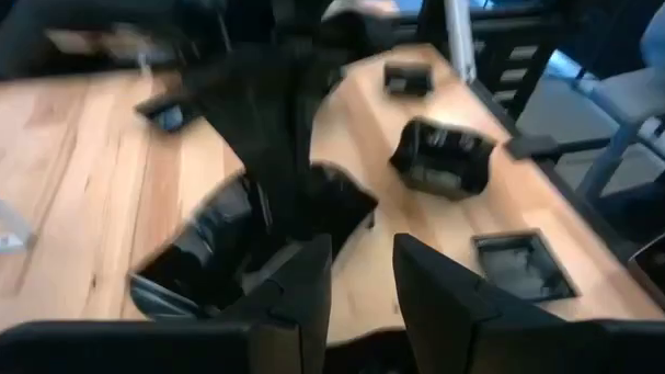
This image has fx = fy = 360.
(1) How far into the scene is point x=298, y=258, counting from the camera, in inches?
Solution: 3.4 inches
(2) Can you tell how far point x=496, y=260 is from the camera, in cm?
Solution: 28.9 centimetres
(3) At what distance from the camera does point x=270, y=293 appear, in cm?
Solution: 6.7 centimetres
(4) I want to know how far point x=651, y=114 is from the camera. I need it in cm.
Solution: 61.3 centimetres
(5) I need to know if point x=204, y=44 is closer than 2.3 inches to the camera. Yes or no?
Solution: no
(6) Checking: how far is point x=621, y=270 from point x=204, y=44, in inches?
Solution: 13.8 inches
